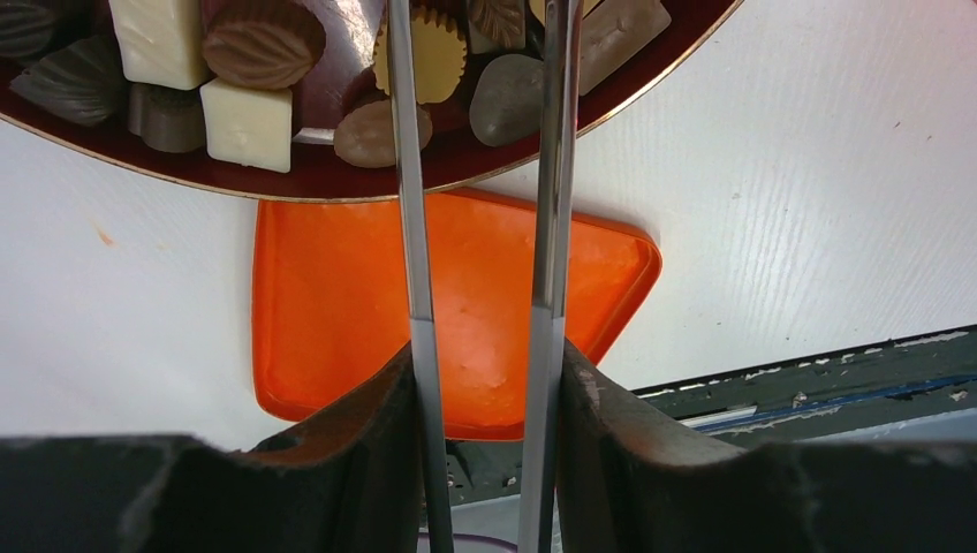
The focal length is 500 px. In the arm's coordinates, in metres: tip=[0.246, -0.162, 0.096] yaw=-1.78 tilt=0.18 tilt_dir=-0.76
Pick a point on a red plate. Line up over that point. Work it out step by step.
Red plate: pixel (462, 161)
Where the gripper would land: (473, 198)
Error right in the image ≈ -0.004 m
Error up in the image ≈ 0.025 m
Image right, in the arm's axes = (cos(yaw), sin(yaw)) = (cos(-1.78), sin(-1.78)) = (-0.208, -0.978)
Image up, in the arm's axes = (-sin(yaw), cos(yaw)) = (0.978, -0.208)
Move = error right × image right + error up × image up = -0.004 × (-0.208, -0.978) + 0.025 × (0.978, -0.208) = (0.025, -0.001) m
Goal = tip + move = (0.246, -0.162) + (0.025, -0.001) = (0.271, -0.163) m
Distance to move = √(0.025² + (-0.001)²) = 0.025 m
Lined up before moving (within 0.02 m)? 0.025 ≥ 0.02, so no
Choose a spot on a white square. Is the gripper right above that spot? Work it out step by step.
White square: pixel (245, 114)
Where the gripper would land: (473, 198)
Error right in the image ≈ -0.074 m
Error up in the image ≈ 0.046 m
Image right, in the arm's axes = (cos(yaw), sin(yaw)) = (cos(-1.78), sin(-1.78)) = (-0.208, -0.978)
Image up, in the arm's axes = (-sin(yaw), cos(yaw)) = (0.978, -0.208)
Move = error right × image right + error up × image up = -0.074 × (-0.208, -0.978) + 0.046 × (0.978, -0.208) = (0.060, 0.063) m
Goal = tip + move = (0.246, -0.162) + (0.060, 0.063) = (0.306, -0.099) m
Distance to move = √(0.060² + 0.063²) = 0.087 m
Lined up (within 0.02 m)? 0.087 ≥ 0.02, so no
